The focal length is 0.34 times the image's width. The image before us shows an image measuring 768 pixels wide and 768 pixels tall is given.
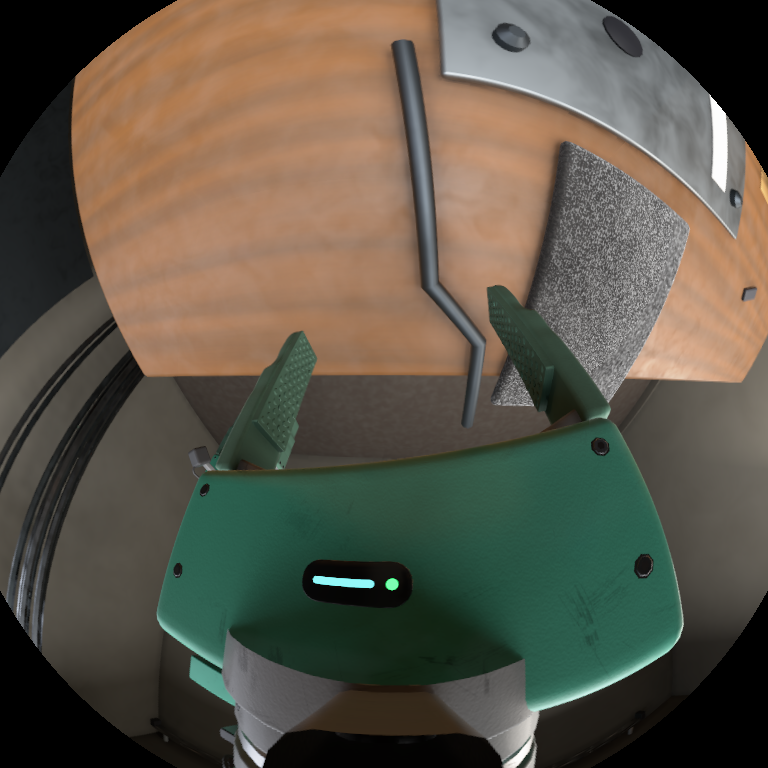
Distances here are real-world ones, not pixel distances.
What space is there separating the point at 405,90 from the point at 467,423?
0.328m

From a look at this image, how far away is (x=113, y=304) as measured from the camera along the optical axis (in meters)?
0.201

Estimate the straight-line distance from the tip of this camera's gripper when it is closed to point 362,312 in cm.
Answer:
9.3

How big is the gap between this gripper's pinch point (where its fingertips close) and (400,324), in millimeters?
94

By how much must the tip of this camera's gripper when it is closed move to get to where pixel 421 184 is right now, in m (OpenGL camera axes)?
(0.019, 0.100, 0.003)

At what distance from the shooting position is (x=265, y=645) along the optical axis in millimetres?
26

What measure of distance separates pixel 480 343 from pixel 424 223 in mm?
117

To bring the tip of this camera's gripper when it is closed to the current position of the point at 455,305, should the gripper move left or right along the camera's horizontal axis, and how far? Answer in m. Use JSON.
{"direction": "right", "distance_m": 0.052}

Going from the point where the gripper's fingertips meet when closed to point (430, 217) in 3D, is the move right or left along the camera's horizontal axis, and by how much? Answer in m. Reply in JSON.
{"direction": "right", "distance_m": 0.026}

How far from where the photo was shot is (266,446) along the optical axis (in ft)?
0.332

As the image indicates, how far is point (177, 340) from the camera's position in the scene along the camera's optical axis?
24.5 cm

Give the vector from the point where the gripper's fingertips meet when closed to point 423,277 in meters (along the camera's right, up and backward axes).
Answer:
(0.024, 0.048, -0.047)

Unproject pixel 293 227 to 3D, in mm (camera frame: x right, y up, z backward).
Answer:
(-71, 123, -173)

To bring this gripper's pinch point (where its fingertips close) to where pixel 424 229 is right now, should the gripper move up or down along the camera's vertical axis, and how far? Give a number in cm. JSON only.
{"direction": "up", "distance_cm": 7.6}

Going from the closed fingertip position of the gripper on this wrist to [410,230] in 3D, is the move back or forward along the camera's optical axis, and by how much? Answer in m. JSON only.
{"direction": "forward", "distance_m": 0.034}

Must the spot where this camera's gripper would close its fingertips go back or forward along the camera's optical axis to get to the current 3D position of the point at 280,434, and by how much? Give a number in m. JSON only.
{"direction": "back", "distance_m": 0.034}

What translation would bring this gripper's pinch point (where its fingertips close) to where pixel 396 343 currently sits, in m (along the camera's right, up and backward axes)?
(0.006, 0.005, -0.105)

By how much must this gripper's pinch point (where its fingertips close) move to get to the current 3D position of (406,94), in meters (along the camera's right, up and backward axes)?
(0.008, 0.152, 0.049)

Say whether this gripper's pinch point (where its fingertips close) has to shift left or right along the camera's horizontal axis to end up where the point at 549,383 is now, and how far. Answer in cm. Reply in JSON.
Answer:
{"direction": "right", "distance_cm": 4.9}
